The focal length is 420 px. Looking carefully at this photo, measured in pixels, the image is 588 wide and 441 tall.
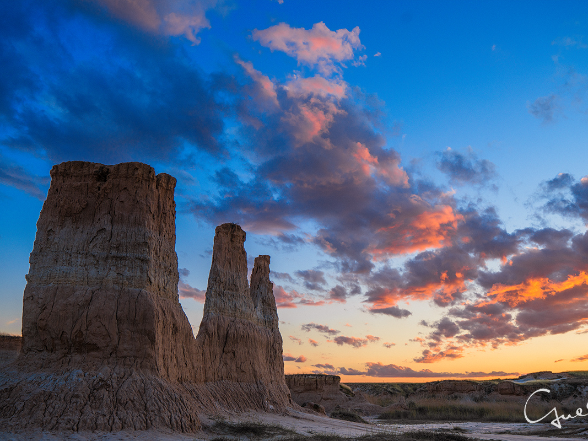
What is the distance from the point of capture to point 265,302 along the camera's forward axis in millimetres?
30542

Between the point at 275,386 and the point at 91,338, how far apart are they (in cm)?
1511

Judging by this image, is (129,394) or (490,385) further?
(490,385)

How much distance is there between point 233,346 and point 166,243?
339 inches

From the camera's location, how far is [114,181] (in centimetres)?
1778

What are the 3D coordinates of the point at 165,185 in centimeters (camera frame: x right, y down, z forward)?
(-586, -158, 1924)

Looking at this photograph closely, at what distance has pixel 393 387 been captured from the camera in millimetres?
71098

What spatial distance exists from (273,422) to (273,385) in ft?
21.0

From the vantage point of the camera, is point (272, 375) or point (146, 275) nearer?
point (146, 275)

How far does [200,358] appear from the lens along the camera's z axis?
21291 millimetres

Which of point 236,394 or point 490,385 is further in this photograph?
point 490,385

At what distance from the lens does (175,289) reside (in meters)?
19.1

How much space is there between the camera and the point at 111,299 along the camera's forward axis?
15.5m

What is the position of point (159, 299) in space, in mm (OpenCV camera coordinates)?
(-5488, 3213, 17294)

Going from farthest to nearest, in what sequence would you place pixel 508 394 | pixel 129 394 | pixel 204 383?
pixel 508 394 → pixel 204 383 → pixel 129 394

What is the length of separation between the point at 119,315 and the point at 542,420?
1242 inches

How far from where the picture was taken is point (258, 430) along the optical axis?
1683 cm

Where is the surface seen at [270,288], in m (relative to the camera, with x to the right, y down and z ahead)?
(-1.77, 5.11, 31.54)

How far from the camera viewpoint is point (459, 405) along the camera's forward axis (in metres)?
41.9

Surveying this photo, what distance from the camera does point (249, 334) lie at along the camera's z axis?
2565 centimetres

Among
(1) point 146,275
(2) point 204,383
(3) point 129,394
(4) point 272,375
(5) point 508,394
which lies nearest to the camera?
(3) point 129,394

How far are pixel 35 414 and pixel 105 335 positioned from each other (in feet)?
10.1

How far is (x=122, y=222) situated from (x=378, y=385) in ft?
234
